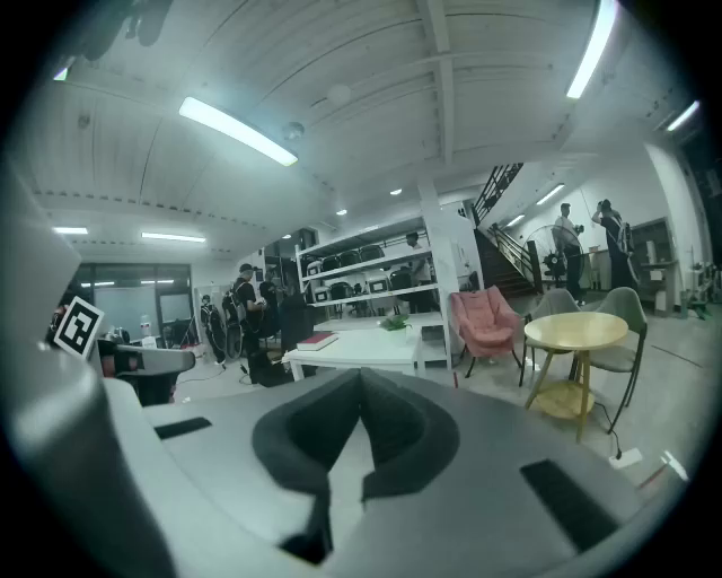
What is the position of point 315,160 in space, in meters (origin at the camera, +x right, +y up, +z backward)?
(-0.593, 1.639, -1.877)

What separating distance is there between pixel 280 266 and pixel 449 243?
5.961 metres

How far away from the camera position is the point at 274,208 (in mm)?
2715

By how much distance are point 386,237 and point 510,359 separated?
233.1cm

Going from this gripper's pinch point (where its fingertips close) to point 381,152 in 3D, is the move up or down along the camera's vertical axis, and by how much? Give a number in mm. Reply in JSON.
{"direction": "up", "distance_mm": 1852}

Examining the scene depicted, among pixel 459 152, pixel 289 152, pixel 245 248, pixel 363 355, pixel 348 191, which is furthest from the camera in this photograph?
pixel 245 248

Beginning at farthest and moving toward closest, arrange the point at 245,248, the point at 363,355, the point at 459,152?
the point at 245,248 > the point at 459,152 > the point at 363,355

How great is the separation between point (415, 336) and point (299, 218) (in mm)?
3190

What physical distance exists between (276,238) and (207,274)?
2219mm

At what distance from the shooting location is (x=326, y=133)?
4.856ft

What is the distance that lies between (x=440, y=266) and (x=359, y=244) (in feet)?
4.176

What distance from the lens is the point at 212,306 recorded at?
121.75 inches

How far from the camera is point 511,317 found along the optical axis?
4.413ft

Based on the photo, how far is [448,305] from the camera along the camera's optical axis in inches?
80.35

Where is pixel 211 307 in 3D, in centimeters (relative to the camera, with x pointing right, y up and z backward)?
(-333.9, -47.2, -306.1)

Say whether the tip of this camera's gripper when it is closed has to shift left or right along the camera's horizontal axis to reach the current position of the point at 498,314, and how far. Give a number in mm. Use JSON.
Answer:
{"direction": "right", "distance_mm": 1559}

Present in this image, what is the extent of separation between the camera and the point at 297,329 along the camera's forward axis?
1649mm

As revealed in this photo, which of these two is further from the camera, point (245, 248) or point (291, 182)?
point (245, 248)

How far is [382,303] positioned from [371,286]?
68.09 inches

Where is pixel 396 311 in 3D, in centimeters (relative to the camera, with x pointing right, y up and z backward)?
(84.0, -57.6, -391.7)

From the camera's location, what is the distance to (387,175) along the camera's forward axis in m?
2.391

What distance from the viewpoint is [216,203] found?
6.741 feet

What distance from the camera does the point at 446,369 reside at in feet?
5.725

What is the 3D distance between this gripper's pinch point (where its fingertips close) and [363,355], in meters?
0.765

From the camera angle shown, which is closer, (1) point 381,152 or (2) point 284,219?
(1) point 381,152

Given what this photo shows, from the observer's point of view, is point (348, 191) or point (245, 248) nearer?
point (348, 191)

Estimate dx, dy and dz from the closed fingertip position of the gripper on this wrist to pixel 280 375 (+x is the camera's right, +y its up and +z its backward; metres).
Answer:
(-0.725, -0.755, -1.250)
